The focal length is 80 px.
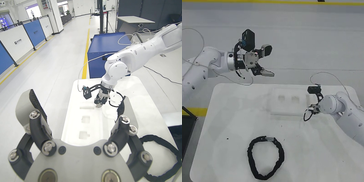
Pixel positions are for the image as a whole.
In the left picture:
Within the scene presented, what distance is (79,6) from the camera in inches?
216.02

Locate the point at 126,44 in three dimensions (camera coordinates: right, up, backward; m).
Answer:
(0.335, 0.448, -0.820)

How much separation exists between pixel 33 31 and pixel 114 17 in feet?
13.564

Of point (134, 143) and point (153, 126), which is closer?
point (134, 143)

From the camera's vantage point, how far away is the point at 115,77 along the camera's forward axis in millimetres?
365

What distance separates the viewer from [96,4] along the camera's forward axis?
5344 millimetres

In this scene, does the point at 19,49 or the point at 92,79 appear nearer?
the point at 92,79

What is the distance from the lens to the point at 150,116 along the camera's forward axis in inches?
20.68

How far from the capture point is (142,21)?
1.956 meters

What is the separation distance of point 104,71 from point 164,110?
1080 mm

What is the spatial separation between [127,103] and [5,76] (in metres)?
3.467

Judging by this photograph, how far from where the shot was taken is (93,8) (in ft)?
18.499

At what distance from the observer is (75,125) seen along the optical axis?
0.476 metres

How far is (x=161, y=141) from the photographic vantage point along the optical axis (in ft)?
1.314

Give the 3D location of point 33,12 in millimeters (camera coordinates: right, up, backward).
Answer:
(-3406, 4798, -4299)

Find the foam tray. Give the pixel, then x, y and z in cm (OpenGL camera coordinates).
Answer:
(85,118), at (-3.2, -17.1, -50.4)

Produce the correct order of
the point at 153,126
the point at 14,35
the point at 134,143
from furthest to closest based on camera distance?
1. the point at 14,35
2. the point at 153,126
3. the point at 134,143

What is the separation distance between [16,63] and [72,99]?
3419 millimetres
